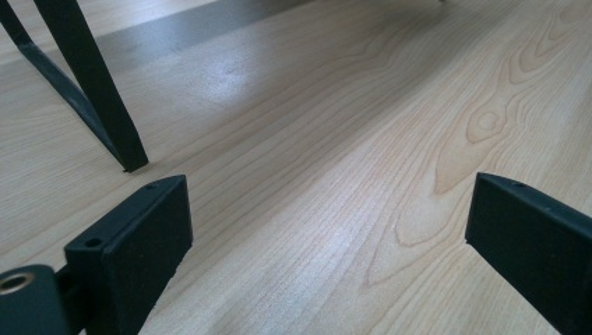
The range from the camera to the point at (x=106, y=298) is 4.6 centimeters.
